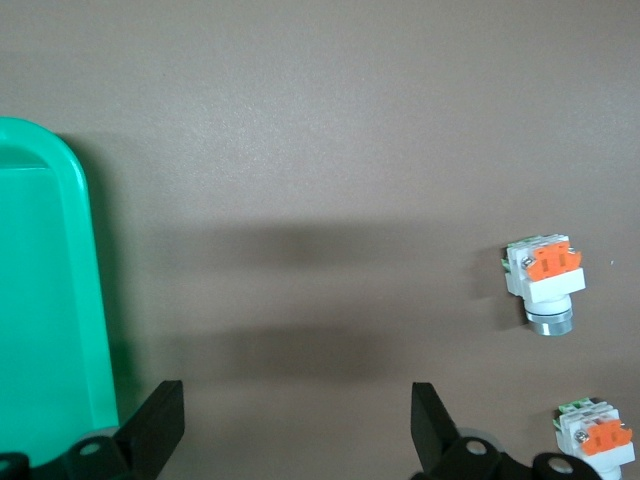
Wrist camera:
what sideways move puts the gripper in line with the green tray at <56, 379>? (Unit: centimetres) That's 15.9 cm left.
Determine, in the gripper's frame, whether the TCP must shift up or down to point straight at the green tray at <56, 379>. It's down in the gripper's frame.
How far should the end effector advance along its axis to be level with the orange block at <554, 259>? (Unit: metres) That'd be 0.082 m.
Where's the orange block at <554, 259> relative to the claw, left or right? For the orange block at <554, 259>, it's right.
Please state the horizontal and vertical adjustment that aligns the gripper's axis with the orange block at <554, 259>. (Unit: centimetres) You'd move 15.5 cm right and 4.6 cm up.
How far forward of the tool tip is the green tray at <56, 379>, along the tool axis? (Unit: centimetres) Around 7.7 cm forward.
